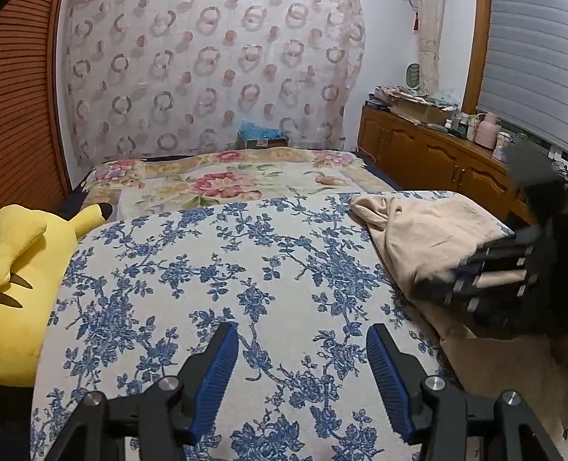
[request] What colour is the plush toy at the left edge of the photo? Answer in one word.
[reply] Yellow
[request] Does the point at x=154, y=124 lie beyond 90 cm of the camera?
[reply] yes
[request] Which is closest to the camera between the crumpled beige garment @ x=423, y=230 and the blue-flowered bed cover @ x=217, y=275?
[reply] the blue-flowered bed cover
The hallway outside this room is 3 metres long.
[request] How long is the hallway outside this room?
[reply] 3 metres
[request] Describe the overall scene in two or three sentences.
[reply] This is a bedroom with a bed covered in floral fabric, a plush toy on the left and a crumpled beige cloth on the right. A patterned curtain hangs at the back, and a wooden cabinet with assorted items on top stands along the right side. Gripper fingers show at the bottom, and a blurry dark robotic hand reaches in from the right.
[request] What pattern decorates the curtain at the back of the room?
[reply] Rings and round dots
